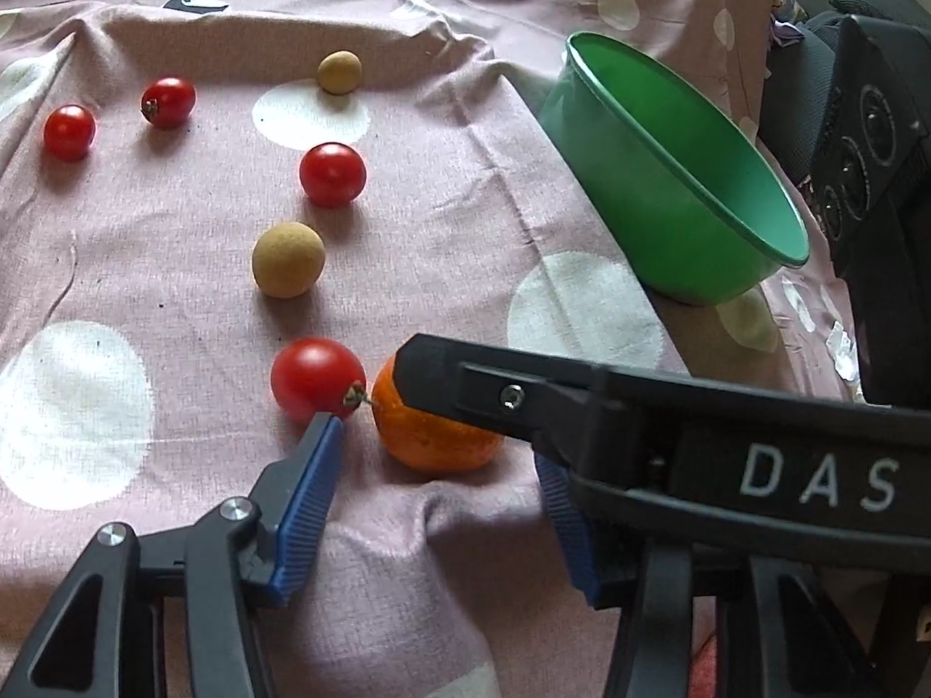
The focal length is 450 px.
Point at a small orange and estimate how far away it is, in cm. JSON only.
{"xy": [430, 444], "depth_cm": 12.0}
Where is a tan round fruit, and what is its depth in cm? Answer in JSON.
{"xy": [289, 254], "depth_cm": 14.4}
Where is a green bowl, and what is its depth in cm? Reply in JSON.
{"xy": [696, 209], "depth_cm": 17.1}
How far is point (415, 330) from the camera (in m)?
0.169
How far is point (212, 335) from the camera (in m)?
0.139
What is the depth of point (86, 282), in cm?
12.7
